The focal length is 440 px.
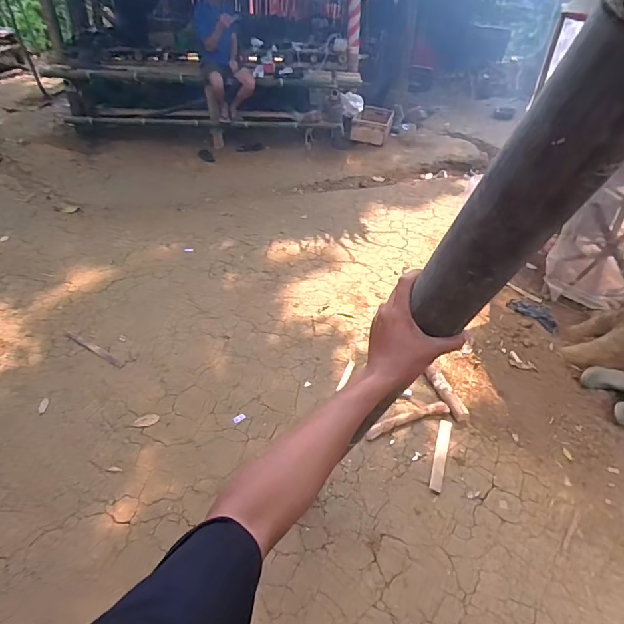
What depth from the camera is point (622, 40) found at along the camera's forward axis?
0.826ft

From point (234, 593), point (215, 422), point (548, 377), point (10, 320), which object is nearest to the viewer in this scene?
point (234, 593)

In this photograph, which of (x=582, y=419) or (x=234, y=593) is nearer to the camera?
(x=234, y=593)

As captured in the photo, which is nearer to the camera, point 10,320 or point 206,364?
point 206,364

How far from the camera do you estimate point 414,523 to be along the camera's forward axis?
5.124 feet

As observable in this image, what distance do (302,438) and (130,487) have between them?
145.6 cm

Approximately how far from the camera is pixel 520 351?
88.03 inches

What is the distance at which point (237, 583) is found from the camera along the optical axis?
331 mm

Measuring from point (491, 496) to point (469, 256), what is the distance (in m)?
1.53

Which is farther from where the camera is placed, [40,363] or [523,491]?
[40,363]

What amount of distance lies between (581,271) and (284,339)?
66.56 inches

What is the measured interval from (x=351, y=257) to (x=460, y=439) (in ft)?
4.86

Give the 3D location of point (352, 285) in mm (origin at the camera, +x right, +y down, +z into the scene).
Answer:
(244, -159, 2681)

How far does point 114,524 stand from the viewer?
153.3cm

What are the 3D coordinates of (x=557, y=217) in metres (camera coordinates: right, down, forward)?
(0.193, -0.074, 0.348)

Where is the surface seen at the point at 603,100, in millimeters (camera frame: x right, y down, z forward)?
(181, -132, 275)

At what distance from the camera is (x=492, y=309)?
2521 mm

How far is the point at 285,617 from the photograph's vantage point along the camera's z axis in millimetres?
1325

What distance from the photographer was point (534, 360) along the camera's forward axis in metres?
2.19

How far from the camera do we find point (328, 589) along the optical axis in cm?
139.4

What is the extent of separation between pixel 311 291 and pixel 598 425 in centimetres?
156.5

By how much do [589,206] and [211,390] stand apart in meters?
2.14

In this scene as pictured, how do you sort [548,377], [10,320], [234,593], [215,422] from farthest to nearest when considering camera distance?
[10,320] > [548,377] > [215,422] > [234,593]
